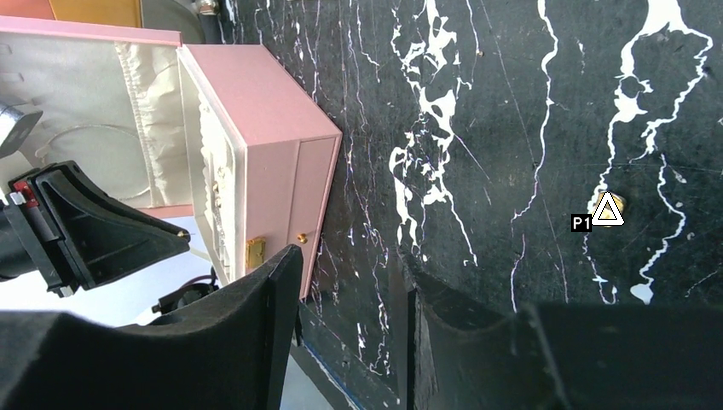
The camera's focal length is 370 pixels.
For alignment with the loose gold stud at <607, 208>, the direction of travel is right.
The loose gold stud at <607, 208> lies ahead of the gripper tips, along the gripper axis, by 0.7 centimeters.
